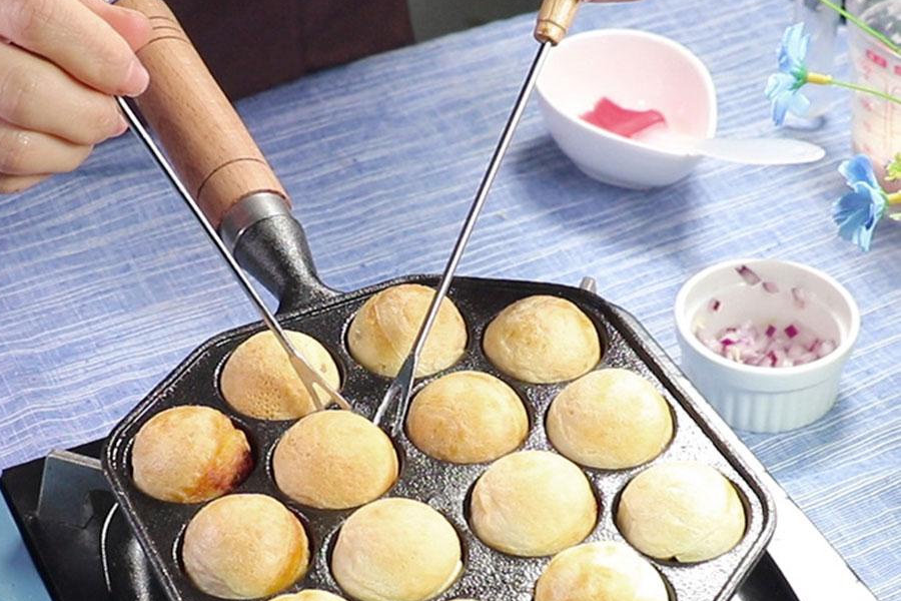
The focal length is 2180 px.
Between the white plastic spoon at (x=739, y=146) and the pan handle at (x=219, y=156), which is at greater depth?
The white plastic spoon
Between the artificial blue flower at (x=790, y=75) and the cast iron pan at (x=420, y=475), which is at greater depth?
The artificial blue flower
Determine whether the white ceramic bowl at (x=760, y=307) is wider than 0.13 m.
Nope
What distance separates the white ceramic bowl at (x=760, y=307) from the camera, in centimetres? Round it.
About 83 cm
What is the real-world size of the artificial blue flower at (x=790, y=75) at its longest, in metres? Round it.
About 0.04 m
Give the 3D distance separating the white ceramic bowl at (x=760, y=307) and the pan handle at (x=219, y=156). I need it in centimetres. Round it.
About 23 cm
